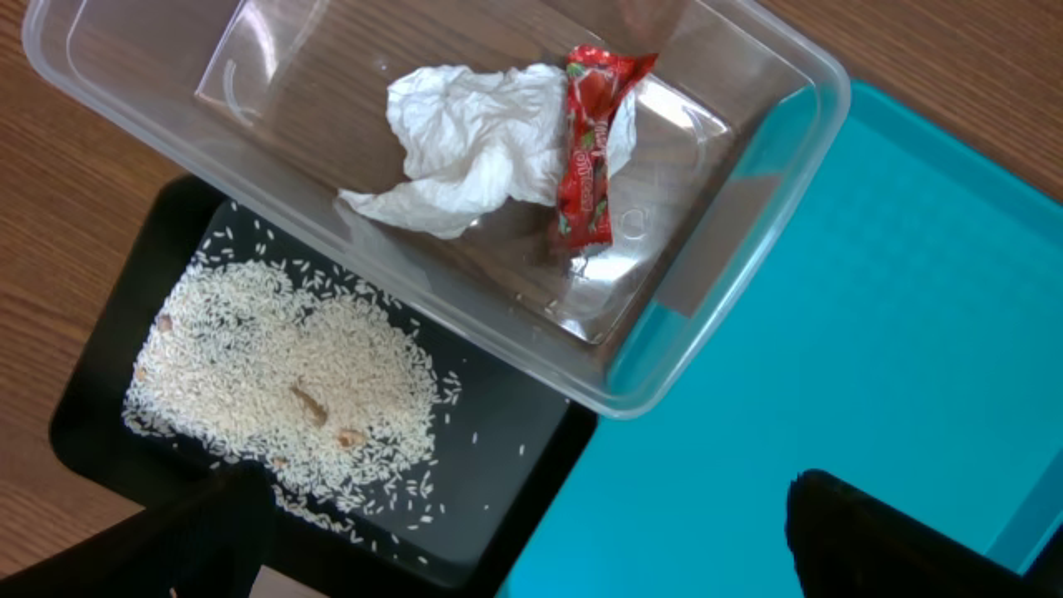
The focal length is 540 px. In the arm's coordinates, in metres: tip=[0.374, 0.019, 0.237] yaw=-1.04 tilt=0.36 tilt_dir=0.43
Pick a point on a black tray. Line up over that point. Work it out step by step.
Black tray: at (510, 409)
Where the gripper would land: (518, 339)
Offset right in the image ~ -0.004 m
Offset up in the image ~ -0.059 m
Image right, in the arm's axes = (cos(yaw), sin(yaw)) = (cos(-1.04), sin(-1.04)) = (0.506, -0.862)
Image up, in the arm's axes = (-sin(yaw), cos(yaw)) = (0.862, 0.506)
Move = offset right * image right + offset up * image up = -0.004 * (0.506, -0.862) + (-0.059) * (0.862, 0.506) = (-0.053, -0.026) m
Goal = tip + move = (0.374, 0.019) + (-0.053, -0.026) = (0.321, -0.007) m
Length of the move = sqrt((-0.053)**2 + (-0.026)**2) = 0.059 m
Lined up already (within 0.02 m)? 0.059 >= 0.02, so no
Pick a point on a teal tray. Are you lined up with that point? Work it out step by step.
Teal tray: at (872, 374)
Where the gripper would land: (518, 339)
Offset right in the image ~ 0.229 m
Offset up in the image ~ -0.036 m
Image right, in the arm's axes = (cos(yaw), sin(yaw)) = (cos(-1.04), sin(-1.04)) = (0.506, -0.862)
Image up, in the arm's axes = (-sin(yaw), cos(yaw)) = (0.862, 0.506)
Move = offset right * image right + offset up * image up = 0.229 * (0.506, -0.862) + (-0.036) * (0.862, 0.506) = (0.085, -0.216) m
Goal = tip + move = (0.374, 0.019) + (0.085, -0.216) = (0.459, -0.197) m
Length of the move = sqrt(0.085**2 + (-0.216)**2) = 0.232 m
Lined up (within 0.02 m)? 0.232 >= 0.02, so no
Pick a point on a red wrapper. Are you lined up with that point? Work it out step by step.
Red wrapper: at (607, 73)
Where the gripper would land: (518, 339)
Offset right in the image ~ 0.048 m
Offset up in the image ~ 0.140 m
Image right, in the arm's axes = (cos(yaw), sin(yaw)) = (cos(-1.04), sin(-1.04)) = (0.506, -0.862)
Image up, in the arm's axes = (-sin(yaw), cos(yaw)) = (0.862, 0.506)
Move = offset right * image right + offset up * image up = 0.048 * (0.506, -0.862) + 0.140 * (0.862, 0.506) = (0.145, 0.029) m
Goal = tip + move = (0.374, 0.019) + (0.145, 0.029) = (0.519, 0.048) m
Length of the move = sqrt(0.145**2 + 0.029**2) = 0.148 m
Lined up (within 0.02 m)? 0.148 >= 0.02, so no
